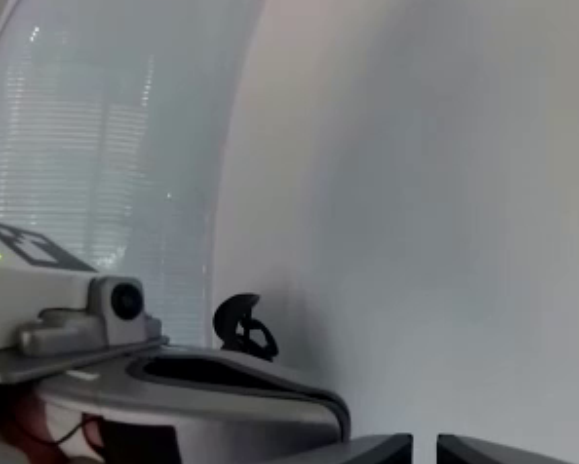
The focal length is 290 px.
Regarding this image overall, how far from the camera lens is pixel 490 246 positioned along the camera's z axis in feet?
1.03

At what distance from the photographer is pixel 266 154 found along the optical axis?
1.34 metres

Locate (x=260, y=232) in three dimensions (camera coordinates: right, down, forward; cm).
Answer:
(-12.0, 0.3, 130.2)

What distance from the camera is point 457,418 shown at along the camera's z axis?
0.32m

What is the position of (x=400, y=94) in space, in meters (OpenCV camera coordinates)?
(0.212, -0.303, 0.592)

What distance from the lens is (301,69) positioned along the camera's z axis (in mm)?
1415

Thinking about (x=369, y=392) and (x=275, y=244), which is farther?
(x=275, y=244)

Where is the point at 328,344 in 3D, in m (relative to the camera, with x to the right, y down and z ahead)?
(0.095, 0.314, 0.804)

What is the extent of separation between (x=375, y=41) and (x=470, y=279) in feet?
2.44

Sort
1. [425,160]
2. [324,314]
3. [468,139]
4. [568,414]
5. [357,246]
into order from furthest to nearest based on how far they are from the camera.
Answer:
[324,314] > [357,246] > [425,160] > [468,139] > [568,414]

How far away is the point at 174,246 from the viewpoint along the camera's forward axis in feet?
4.07

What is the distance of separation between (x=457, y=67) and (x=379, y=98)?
0.27 metres

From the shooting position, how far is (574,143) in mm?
216

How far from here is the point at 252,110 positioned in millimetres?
1352

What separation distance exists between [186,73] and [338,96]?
0.73m

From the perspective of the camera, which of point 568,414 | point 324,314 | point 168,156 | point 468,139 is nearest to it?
point 568,414

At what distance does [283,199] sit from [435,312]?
1.00 meters

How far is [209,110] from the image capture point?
1.32m

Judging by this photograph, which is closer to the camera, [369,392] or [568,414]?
[568,414]

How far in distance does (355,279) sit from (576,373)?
521 millimetres

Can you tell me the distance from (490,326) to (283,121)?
4.168 feet

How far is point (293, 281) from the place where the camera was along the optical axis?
1176 millimetres
